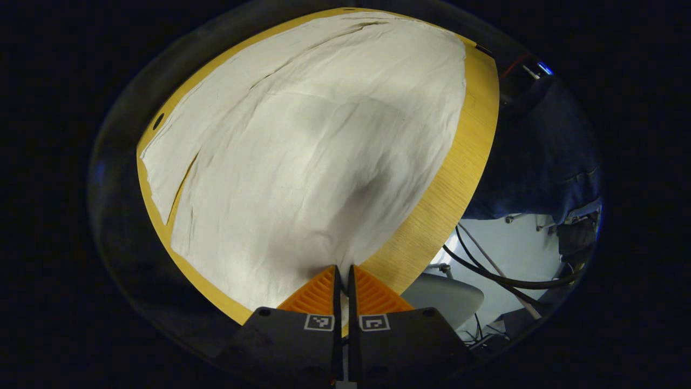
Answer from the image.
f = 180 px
<question>What is the depth value of point [280, 110] in meters? Just the number.</question>
<answer>0.14</answer>
<question>How far away from the viewer does point [266, 225] sit in meters? Just the number.</question>
<answer>0.14</answer>
<question>Find the depth of point [366, 85]. In meters, please. Just the number.</question>
<answer>0.14</answer>
<question>distance from camera to point [390, 174] in meters? Just the number.</question>
<answer>0.13</answer>
<question>What's the length of the vector from point [366, 85] to point [333, 200] in meters? Just the number.</question>
<answer>0.13</answer>
<question>Tell me the distance from the viewpoint to point [452, 98]. In meters, please. Just the number.</question>
<answer>0.13</answer>
<question>Looking at this photo, what's the depth of point [240, 290] in meters? Just the number.</question>
<answer>0.15</answer>
<question>What distance is point [333, 200] from the camera at in meters? Just the number.</question>
<answer>0.14</answer>
